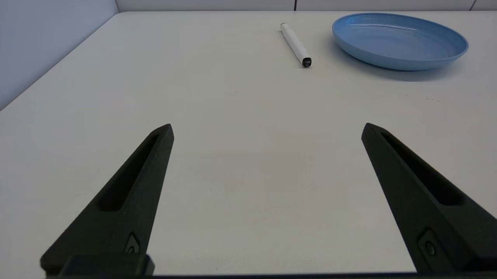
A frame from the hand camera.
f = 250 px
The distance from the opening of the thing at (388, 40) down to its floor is 2 cm.
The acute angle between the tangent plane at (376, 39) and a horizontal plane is 3 deg.
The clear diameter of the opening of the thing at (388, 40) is 19 cm.
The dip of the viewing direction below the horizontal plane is 43 deg.
